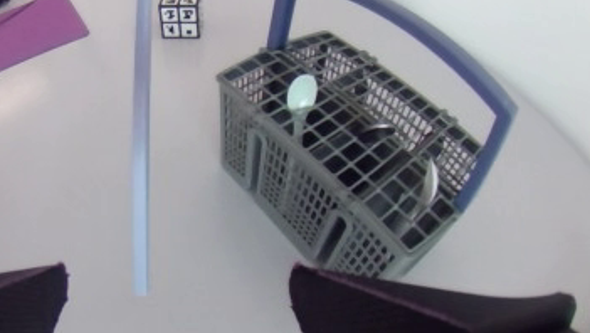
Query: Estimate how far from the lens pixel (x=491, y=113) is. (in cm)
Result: 55.8cm or so.
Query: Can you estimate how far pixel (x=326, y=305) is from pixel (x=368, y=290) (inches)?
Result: It's about 0.7in.
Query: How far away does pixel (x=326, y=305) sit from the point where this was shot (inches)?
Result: Close to 3.5in.
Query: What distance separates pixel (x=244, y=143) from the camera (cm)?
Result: That's 34.4cm.
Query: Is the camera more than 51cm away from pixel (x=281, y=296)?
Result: no
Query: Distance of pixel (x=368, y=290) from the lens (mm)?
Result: Its depth is about 74mm.
